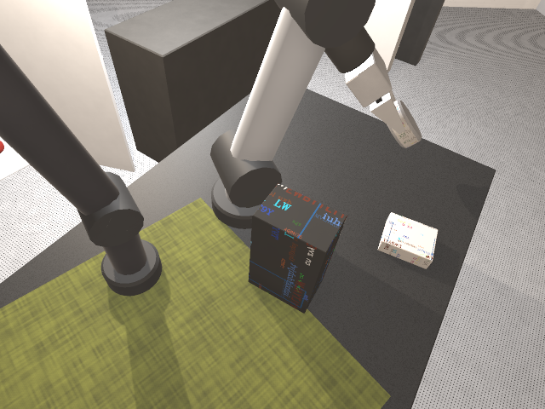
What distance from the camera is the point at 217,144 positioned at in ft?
1.908

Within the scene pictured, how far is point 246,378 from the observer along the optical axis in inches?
18.74

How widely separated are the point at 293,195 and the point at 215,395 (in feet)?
0.889

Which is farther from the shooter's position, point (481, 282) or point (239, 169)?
point (481, 282)

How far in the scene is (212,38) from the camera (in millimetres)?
1328

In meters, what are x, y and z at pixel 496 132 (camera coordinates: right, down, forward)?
(1.212, -0.390, 1.978)

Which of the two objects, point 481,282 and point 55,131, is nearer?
point 55,131

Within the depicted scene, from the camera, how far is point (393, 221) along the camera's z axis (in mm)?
631

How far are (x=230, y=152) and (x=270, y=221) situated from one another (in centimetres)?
17.3

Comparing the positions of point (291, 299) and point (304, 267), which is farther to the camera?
point (291, 299)

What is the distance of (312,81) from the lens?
7.075ft

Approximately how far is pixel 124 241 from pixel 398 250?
1.375 feet

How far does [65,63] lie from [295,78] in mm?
1097

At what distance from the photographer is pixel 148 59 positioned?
1211mm

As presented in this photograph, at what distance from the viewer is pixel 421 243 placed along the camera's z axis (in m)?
0.606

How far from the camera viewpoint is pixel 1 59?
0.266 metres

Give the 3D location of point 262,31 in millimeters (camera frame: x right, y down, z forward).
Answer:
(-43, -750, 1587)
